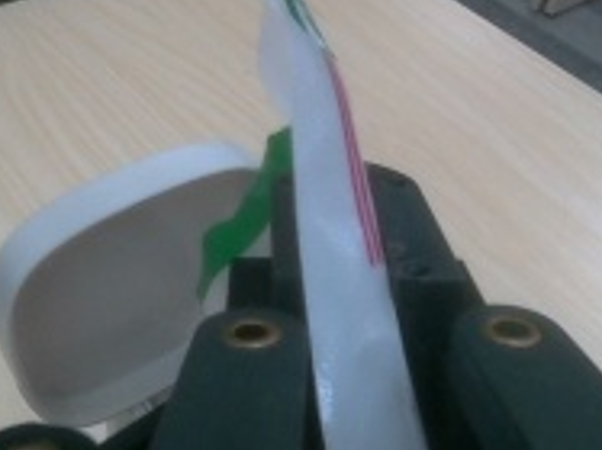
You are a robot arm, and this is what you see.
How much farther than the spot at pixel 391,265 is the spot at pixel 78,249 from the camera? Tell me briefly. Roughly 5.7 centimeters farther from the camera.
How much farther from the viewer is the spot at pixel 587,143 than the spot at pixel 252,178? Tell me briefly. 30.4 centimeters behind.
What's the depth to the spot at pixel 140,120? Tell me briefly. 42.1 centimeters, roughly.
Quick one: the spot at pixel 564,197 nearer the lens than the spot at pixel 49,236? No
